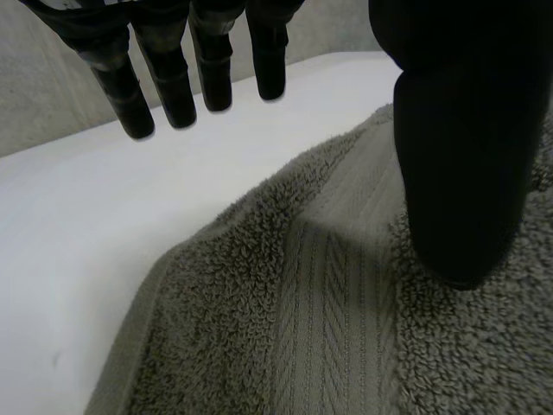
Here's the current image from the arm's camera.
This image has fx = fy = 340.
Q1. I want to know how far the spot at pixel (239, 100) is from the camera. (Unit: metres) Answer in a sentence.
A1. The spot at pixel (239, 100) lies at roughly 0.643 m from the camera.

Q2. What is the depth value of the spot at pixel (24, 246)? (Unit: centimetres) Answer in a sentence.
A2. From the lens, the spot at pixel (24, 246) is about 32.9 cm away.

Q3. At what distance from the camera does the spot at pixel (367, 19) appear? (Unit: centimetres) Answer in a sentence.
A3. Along the camera's viewing axis, the spot at pixel (367, 19) is 99.5 cm out.

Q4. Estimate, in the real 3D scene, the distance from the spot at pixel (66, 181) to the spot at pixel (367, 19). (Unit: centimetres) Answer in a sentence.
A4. From the spot at pixel (66, 181) to the spot at pixel (367, 19) it is 93.9 cm.

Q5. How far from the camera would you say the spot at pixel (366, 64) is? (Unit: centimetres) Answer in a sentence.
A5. From where the picture was taken, the spot at pixel (366, 64) is about 77.0 cm away.

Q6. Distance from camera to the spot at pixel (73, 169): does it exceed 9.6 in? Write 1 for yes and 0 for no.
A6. 1

